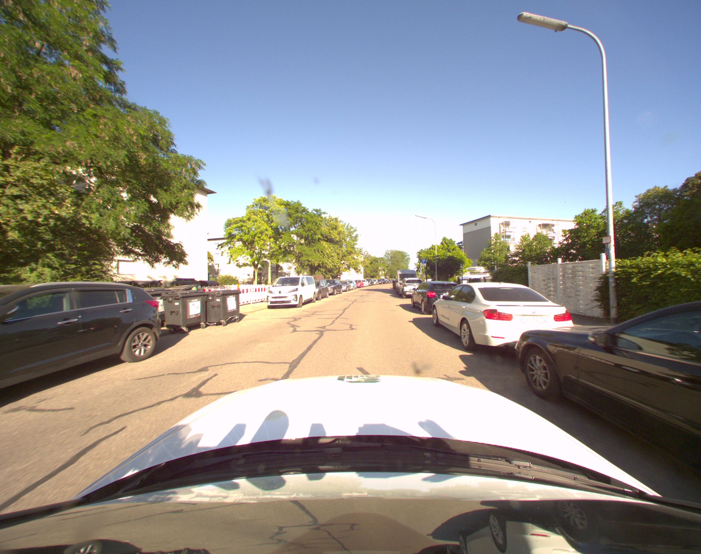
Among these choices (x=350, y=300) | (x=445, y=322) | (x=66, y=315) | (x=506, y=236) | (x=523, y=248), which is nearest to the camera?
(x=66, y=315)

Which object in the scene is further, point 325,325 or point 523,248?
point 523,248

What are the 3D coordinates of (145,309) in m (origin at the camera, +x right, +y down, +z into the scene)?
(-4.47, 0.71, 5.59)

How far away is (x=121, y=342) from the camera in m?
4.99

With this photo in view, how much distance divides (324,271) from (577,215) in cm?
4320

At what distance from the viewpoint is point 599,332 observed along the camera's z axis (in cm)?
255

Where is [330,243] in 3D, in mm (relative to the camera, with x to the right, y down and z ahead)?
(-5250, -6630, 54732)

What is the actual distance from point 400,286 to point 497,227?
54.9m

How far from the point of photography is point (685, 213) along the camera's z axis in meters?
13.2

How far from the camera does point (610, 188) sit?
292 inches

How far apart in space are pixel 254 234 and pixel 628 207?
49451 mm

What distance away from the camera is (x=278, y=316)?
11362 millimetres

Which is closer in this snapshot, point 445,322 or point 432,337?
point 432,337

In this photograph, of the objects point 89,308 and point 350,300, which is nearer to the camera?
point 89,308

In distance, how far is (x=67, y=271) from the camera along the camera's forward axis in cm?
813

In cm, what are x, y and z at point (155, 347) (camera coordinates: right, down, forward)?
(-435, 154, 570)

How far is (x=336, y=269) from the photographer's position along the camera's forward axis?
199 feet

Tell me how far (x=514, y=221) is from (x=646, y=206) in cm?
2884

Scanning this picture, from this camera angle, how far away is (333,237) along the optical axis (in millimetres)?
54382

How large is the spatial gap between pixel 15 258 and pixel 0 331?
6.33 meters

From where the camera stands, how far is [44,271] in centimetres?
751

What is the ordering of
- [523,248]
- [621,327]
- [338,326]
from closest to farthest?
[621,327] → [338,326] → [523,248]

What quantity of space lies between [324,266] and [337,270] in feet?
13.9
